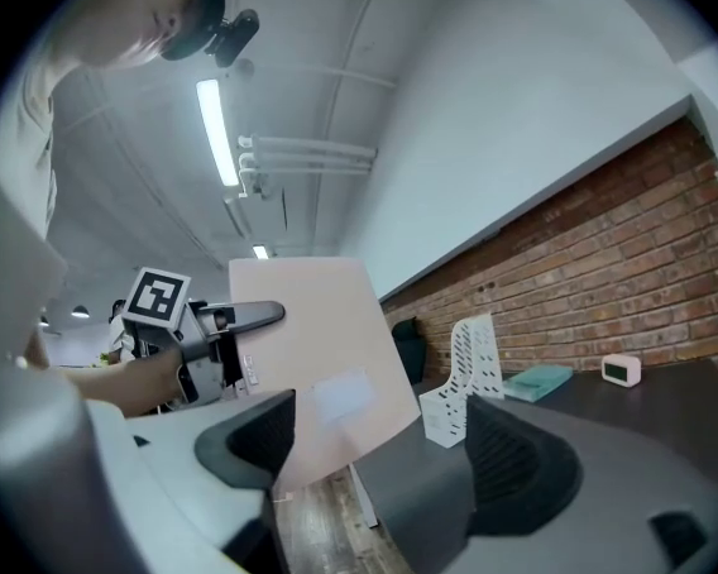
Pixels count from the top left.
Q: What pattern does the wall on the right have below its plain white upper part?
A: Reddish-brown brickwork
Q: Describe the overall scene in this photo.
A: A gripper's dark fingers frame a wide-angle indoor view, where another gripper holds up a pale pink, flat folder-like item. A dark table to the right holds a white perforated file holder, a teal flat item and a small device with a screen, next to a brick wall. Part of a person wearing a dark cap is visible at the upper left, under a white ceiling with pipes and lights.
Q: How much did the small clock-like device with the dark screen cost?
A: The photo doesn't show a price, so I can't tell how much it cost.
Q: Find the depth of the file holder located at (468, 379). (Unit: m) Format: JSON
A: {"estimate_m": 0.418}
